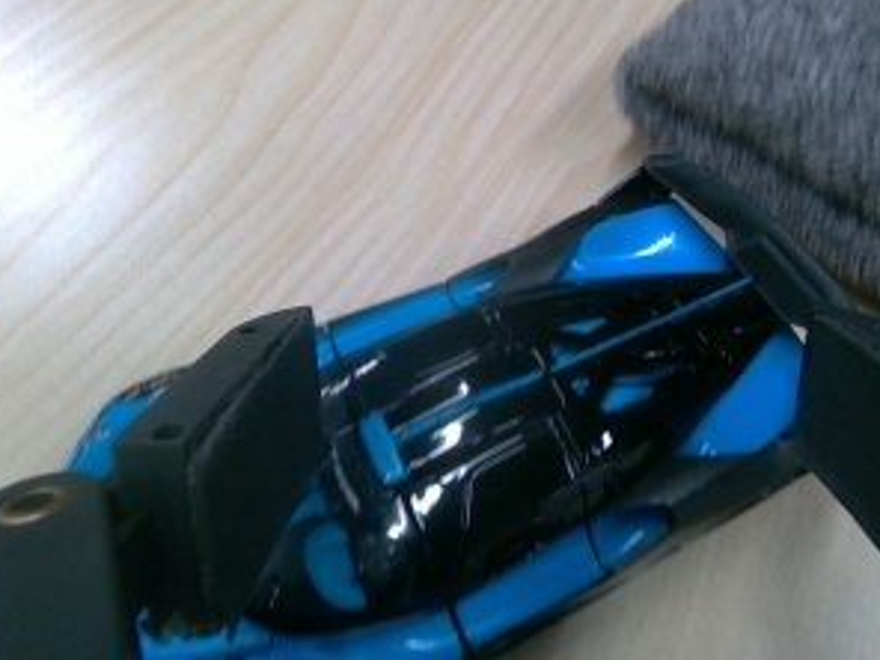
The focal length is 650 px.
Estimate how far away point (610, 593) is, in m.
0.123
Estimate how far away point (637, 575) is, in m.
0.124
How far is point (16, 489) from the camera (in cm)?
6.5
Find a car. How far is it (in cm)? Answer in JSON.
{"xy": [557, 396], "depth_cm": 10.7}
